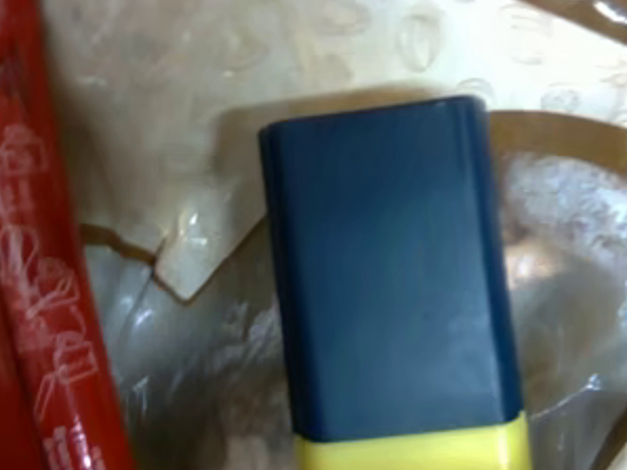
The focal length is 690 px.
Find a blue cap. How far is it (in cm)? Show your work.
Position in the image: (379, 178)
Edge pixels: (370, 109), (409, 432)
Apparent span = √((409 - 370)² + (432 - 109)²) = 325 px
Physical span ≈ 3.1 cm
Distance = focal length · physical span / apparent span = 690 · 3.1 / 325 = 6.6 cm
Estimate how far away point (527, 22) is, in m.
0.073
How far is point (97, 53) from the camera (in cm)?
7.7
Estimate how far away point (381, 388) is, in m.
0.066
